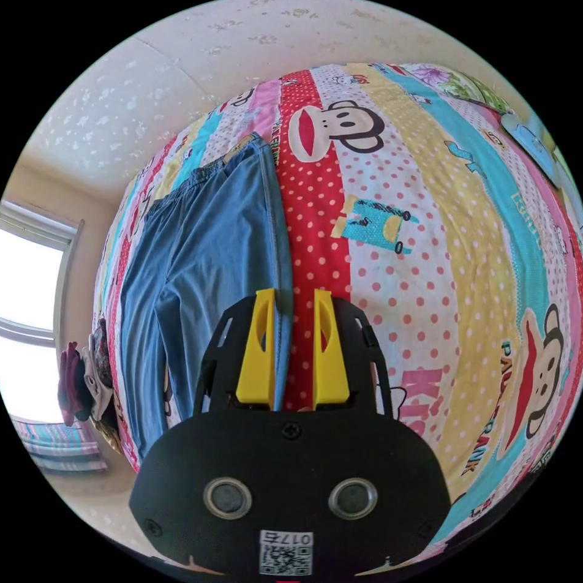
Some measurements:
Q: At what distance from the camera does the spot at pixel (289, 147) appear? Use a full sentence.
A: From the lens, the spot at pixel (289, 147) is about 19 cm away.
Q: Please compute the straight-line distance between the spot at pixel (153, 216) and the spot at pixel (289, 147). Use a full sentence.
A: The direct distance between the spot at pixel (153, 216) and the spot at pixel (289, 147) works out to 30 cm.
Q: Compare the depth of the spot at pixel (153, 216) and the spot at pixel (300, 339). Which is farther? Use a full sentence.
A: When the spot at pixel (153, 216) and the spot at pixel (300, 339) are compared by camera distance, the farther is the spot at pixel (153, 216).
Q: Range to the spot at pixel (310, 184)? Use a full sentence.
A: Looking through the camera, the spot at pixel (310, 184) is about 17 cm away.
Q: Which of the spot at pixel (219, 307) and the spot at pixel (416, 368) is at the greater distance from the camera? Use a full sentence.
A: Given the spot at pixel (219, 307) and the spot at pixel (416, 368), the farther one from the lens is the spot at pixel (219, 307).
